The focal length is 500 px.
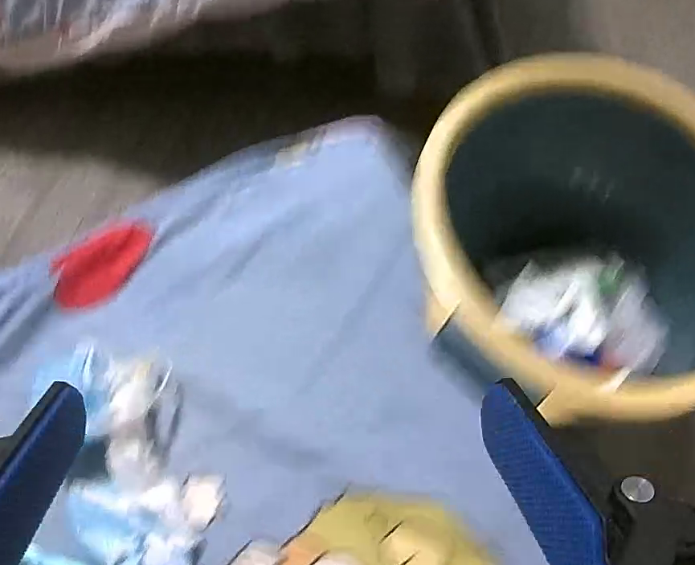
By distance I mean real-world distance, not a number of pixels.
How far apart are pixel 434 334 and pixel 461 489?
8.4 centimetres

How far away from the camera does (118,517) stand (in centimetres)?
22.9

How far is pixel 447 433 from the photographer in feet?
0.815

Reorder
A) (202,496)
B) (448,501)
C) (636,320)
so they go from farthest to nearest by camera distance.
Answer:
(636,320) → (202,496) → (448,501)

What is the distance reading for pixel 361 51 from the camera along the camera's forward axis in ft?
1.725

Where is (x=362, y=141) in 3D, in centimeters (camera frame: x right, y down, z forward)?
(1.3, -10.5, 35.9)

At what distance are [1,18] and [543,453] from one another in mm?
904

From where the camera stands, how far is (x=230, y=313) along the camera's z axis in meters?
0.306

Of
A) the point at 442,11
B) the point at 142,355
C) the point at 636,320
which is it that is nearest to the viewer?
the point at 142,355

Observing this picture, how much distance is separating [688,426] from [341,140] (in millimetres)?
464

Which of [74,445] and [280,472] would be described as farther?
[280,472]

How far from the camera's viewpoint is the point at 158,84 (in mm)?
824

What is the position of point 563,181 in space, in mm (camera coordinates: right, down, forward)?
(192, -85, 400)

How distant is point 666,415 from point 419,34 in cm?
42.9

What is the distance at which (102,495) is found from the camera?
238 millimetres

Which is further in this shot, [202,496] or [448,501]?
[202,496]

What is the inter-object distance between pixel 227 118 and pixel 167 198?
1.452ft

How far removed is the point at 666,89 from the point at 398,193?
0.232m

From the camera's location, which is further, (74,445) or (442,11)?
(442,11)

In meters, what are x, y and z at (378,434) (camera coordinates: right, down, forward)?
(0.018, 0.081, 0.255)

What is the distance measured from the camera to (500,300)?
421 millimetres

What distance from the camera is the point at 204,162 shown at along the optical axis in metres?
0.701

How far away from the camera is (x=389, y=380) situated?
0.268m
